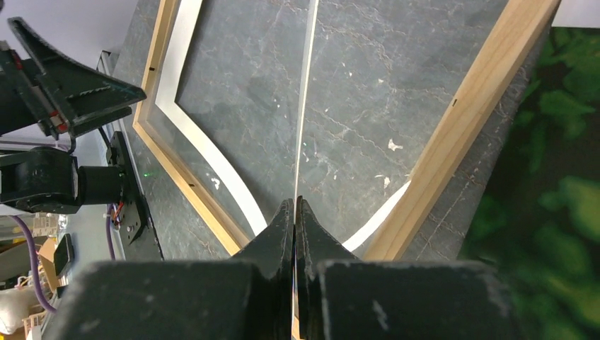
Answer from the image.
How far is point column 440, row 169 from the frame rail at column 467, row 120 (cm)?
2.9 centimetres.
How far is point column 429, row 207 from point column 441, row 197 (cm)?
1.0 centimetres.
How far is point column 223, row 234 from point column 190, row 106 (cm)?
17.5 centimetres.
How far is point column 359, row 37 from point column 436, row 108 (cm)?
8.0 centimetres.
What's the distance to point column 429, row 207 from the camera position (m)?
0.181 metres.
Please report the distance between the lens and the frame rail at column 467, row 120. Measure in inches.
6.4 inches.
